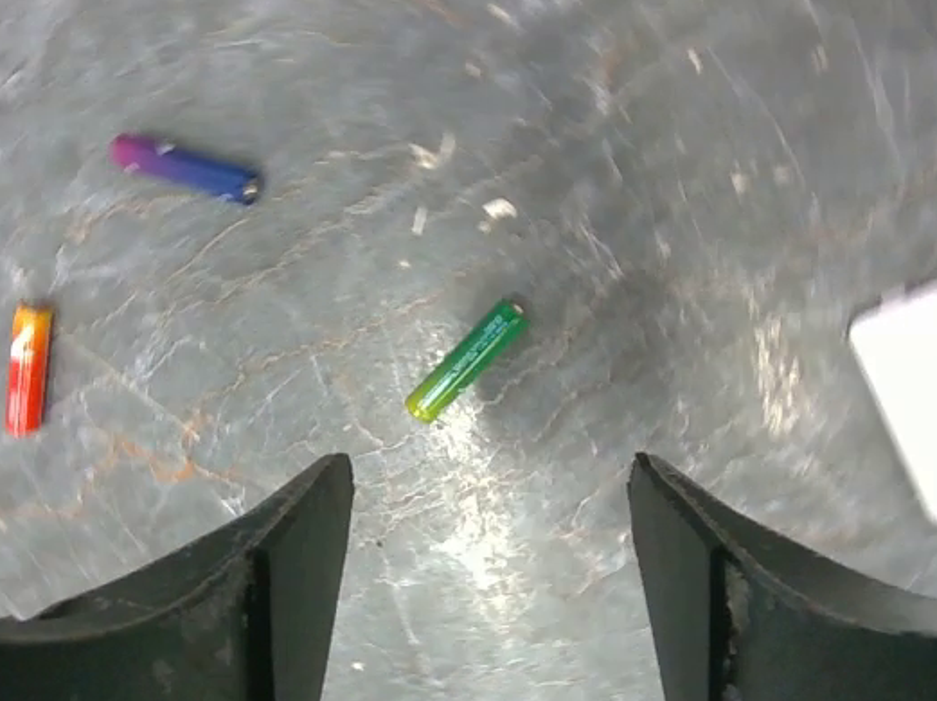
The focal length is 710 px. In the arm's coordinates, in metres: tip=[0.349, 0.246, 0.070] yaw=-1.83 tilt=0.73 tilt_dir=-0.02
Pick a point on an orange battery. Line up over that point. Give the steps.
Orange battery: pixel (31, 320)
Spot straight below the gripper: (530, 412)
Offset right in the picture ≈ -0.156 m
Offset up in the picture ≈ 0.028 m
Picture right, in the arm's axes = (cos(yaw), sin(yaw)) = (cos(-1.83), sin(-1.83)) = (-0.256, -0.967)
Picture up, in the arm's axes = (-sin(yaw), cos(yaw)) = (0.967, -0.256)
Move = offset right * picture right + offset up * picture up = -0.156 * (-0.256, -0.967) + 0.028 * (0.967, -0.256) = (0.067, 0.144) m
New position = tip + move = (0.349, 0.246) + (0.067, 0.144) = (0.416, 0.390) m
Length of the move = sqrt(0.067^2 + 0.144^2) = 0.159 m
Lined up already (within 0.02 m)? 0.159 >= 0.02, so no
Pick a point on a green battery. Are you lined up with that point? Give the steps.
Green battery: pixel (504, 322)
Spot straight below the gripper: (530, 412)
Offset right in the picture ≈ -0.006 m
Offset up in the picture ≈ 0.027 m
Picture right, in the arm's axes = (cos(yaw), sin(yaw)) = (cos(-1.83), sin(-1.83)) = (-0.256, -0.967)
Picture up, in the arm's axes = (-sin(yaw), cos(yaw)) = (0.967, -0.256)
Move = offset right * picture right + offset up * picture up = -0.006 * (-0.256, -0.967) + 0.027 * (0.967, -0.256) = (0.028, -0.001) m
New position = tip + move = (0.349, 0.246) + (0.028, -0.001) = (0.377, 0.245) m
Length of the move = sqrt(0.028^2 + (-0.001)^2) = 0.028 m
Lined up (within 0.02 m)? 0.028 >= 0.02, so no
